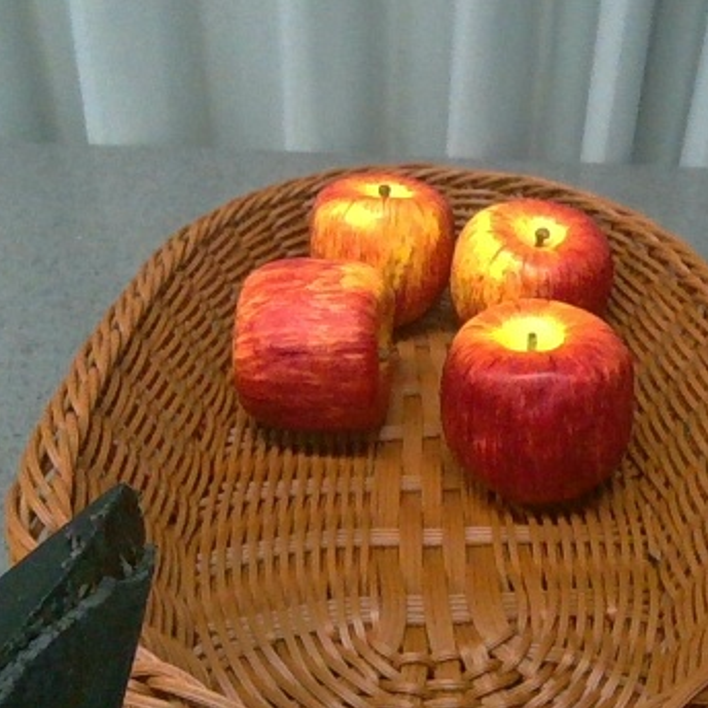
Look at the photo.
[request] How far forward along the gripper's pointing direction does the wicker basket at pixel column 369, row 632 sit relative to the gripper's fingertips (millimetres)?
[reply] 91 millimetres.
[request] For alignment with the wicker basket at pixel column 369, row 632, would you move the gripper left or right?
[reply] Left.
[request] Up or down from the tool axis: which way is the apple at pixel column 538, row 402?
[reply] Down.
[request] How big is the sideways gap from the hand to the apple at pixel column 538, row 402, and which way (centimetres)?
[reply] Right: 4 centimetres.
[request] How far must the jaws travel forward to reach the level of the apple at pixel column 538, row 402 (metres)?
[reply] 0.13 metres.
